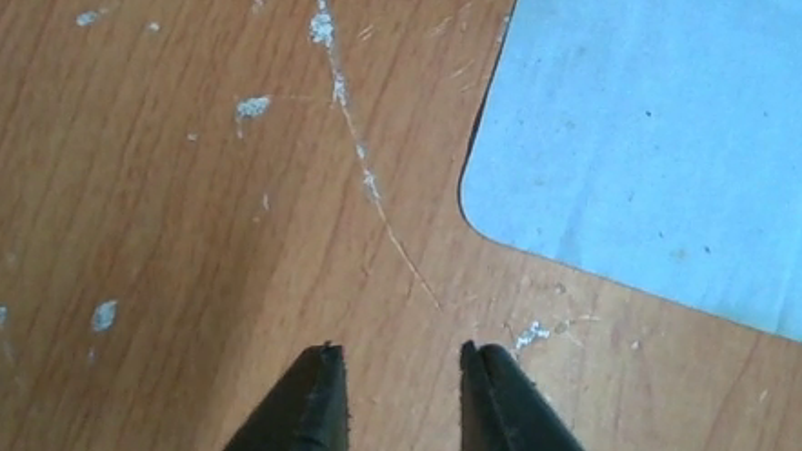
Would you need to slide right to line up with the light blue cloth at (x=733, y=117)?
yes
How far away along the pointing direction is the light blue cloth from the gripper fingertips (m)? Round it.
0.08m forward.
